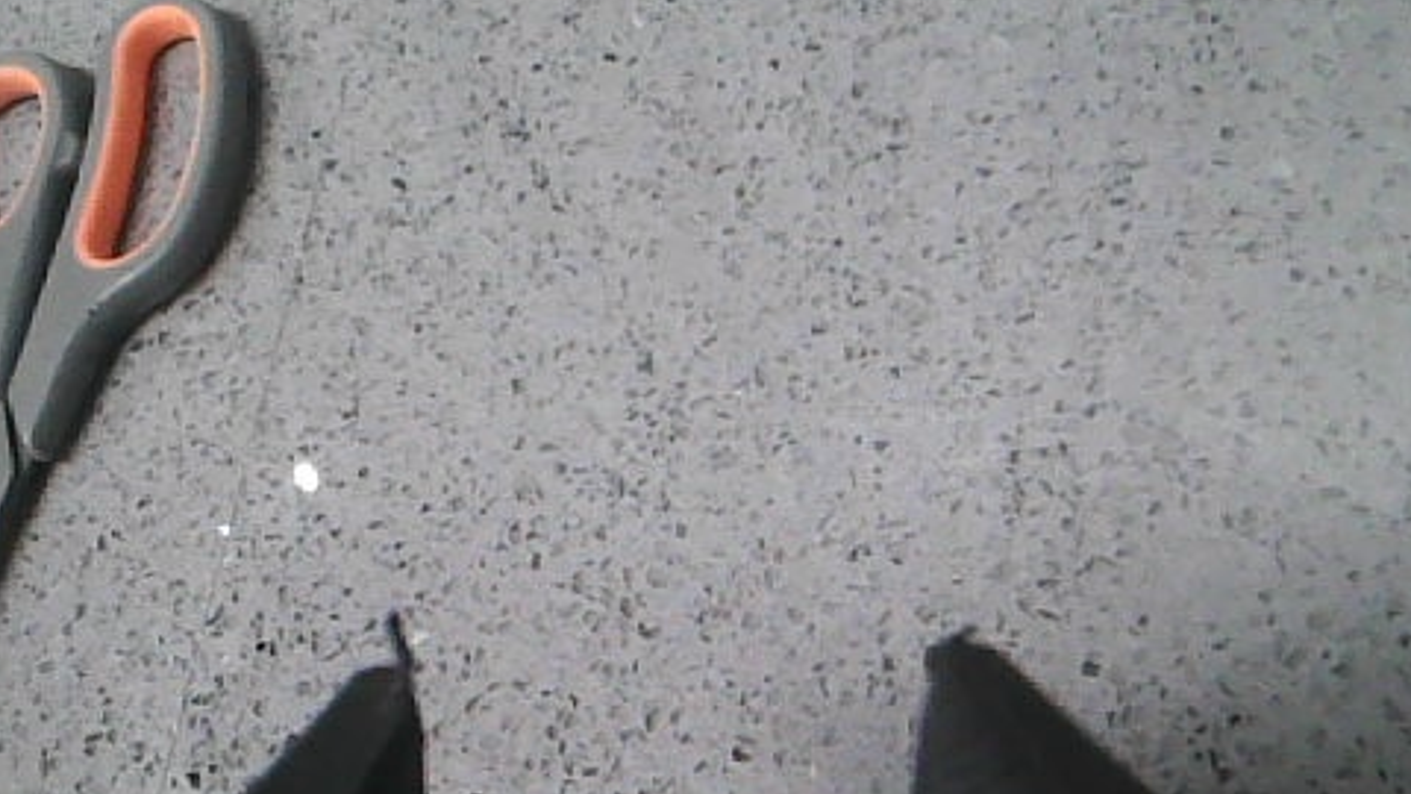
Determine the length of the scissors handle at (104, 283). I need it in mm. Just the number.
86
depth from camera for the scissors handle at (104, 283)
I need it in mm. Just the number.
289
